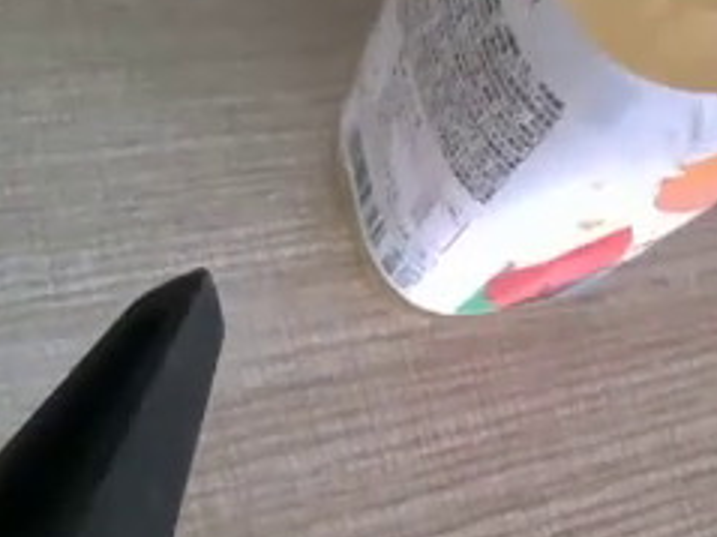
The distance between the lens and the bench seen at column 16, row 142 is 25.1 centimeters.
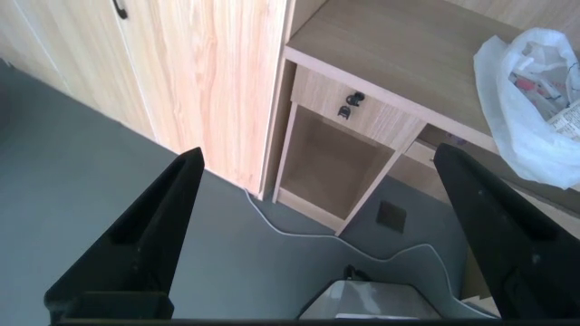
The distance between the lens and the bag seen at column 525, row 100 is 48.2 centimeters.
